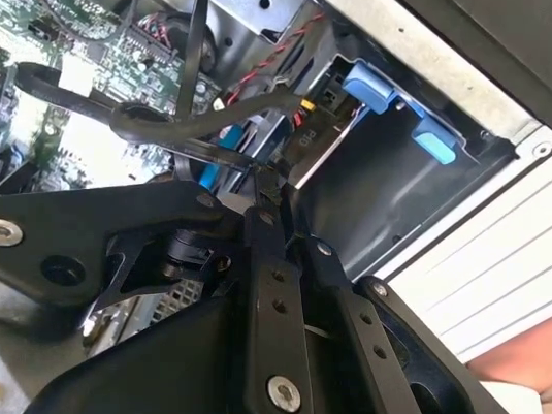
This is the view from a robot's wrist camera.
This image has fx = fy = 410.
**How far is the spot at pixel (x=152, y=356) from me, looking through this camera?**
6.7 centimeters

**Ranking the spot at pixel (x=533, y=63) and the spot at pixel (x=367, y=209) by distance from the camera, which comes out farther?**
the spot at pixel (x=367, y=209)

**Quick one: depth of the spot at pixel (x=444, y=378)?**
9.3 centimeters

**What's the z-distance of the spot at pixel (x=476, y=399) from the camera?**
8.7 centimeters

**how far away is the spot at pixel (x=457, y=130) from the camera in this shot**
14.5 centimeters

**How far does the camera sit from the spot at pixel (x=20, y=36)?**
26.9 centimeters

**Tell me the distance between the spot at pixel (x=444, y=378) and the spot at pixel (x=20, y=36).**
31.6 centimeters

